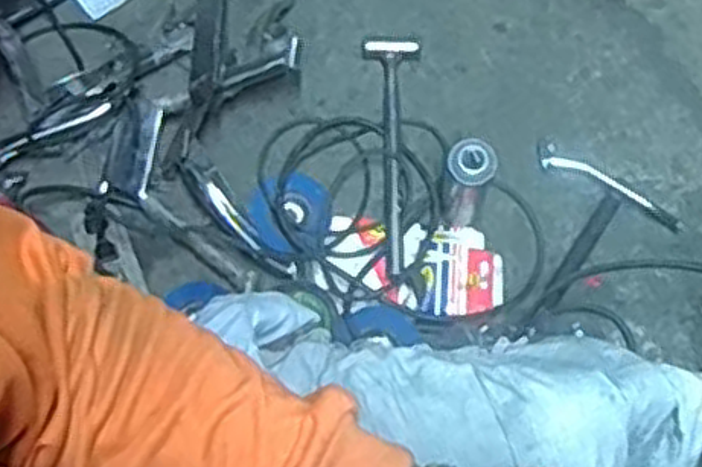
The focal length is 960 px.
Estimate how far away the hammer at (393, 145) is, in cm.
122.2
